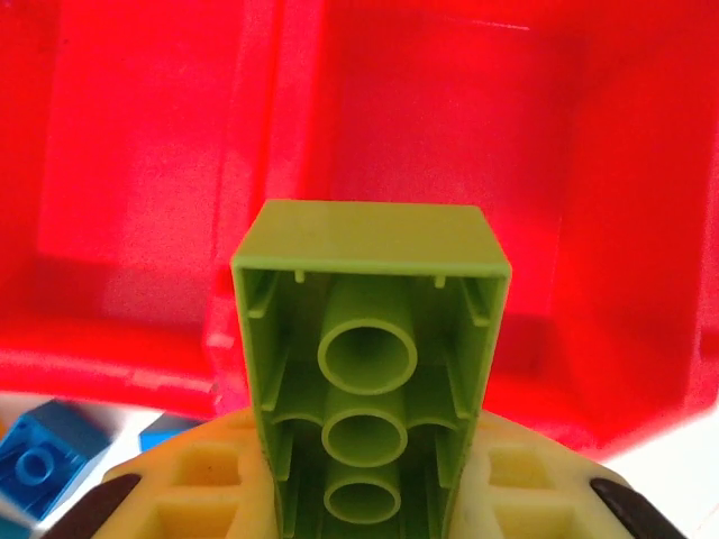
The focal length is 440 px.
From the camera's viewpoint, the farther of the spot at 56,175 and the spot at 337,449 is the spot at 56,175.
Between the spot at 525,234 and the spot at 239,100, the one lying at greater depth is the spot at 525,234.
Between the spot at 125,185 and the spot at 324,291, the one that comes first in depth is the spot at 324,291.
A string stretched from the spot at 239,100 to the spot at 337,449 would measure 3.4 in.
